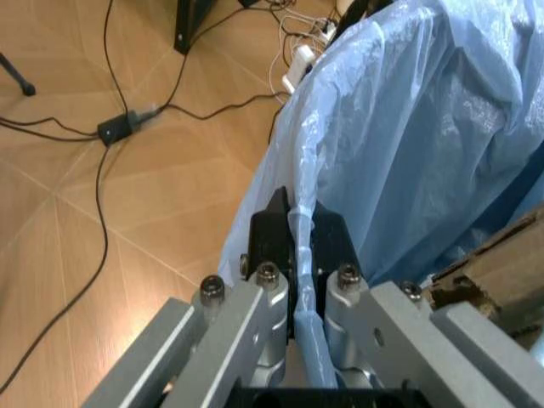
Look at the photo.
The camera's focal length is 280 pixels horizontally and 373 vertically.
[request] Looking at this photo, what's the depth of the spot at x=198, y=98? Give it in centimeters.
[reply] About 110 cm.
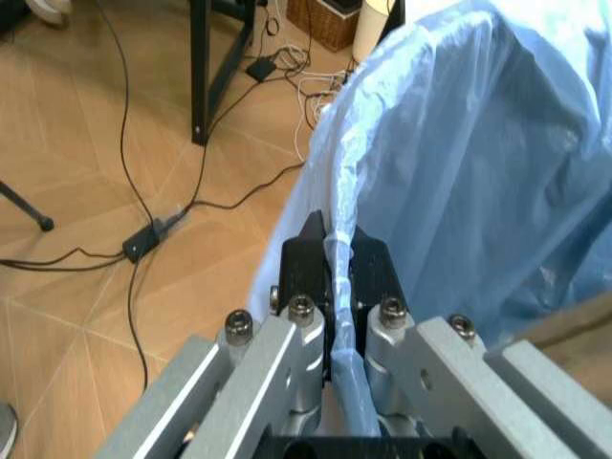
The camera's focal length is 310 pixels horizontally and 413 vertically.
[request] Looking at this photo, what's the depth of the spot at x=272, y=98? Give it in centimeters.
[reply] About 150 cm.
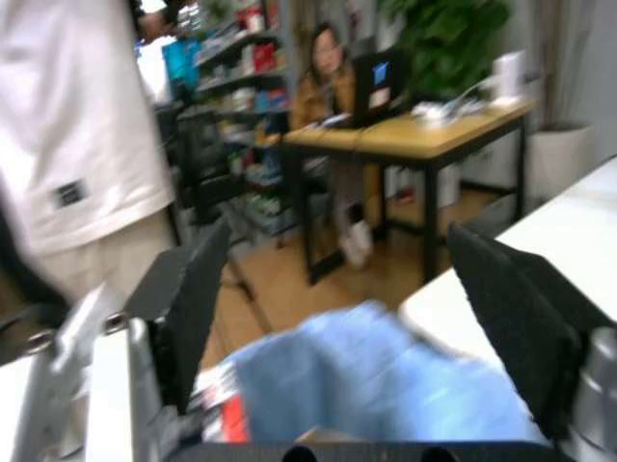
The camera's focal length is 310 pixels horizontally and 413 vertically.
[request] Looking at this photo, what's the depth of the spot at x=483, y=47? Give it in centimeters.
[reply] About 230 cm.
